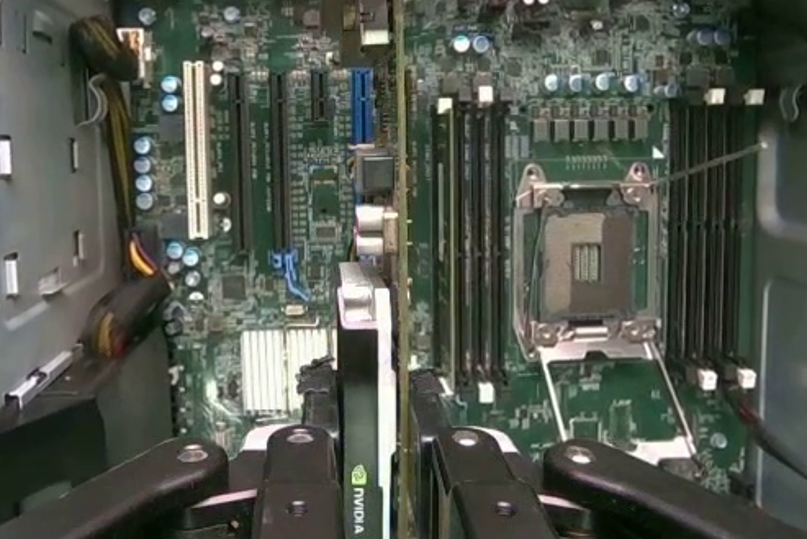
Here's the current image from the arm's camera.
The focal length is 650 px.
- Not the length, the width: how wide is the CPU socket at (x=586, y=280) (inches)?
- roughly 3.0 inches
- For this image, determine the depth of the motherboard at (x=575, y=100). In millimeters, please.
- roughly 328 millimeters
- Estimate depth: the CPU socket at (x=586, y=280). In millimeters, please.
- roughly 333 millimeters
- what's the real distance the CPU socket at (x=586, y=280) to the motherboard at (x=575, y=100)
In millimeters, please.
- roughly 93 millimeters
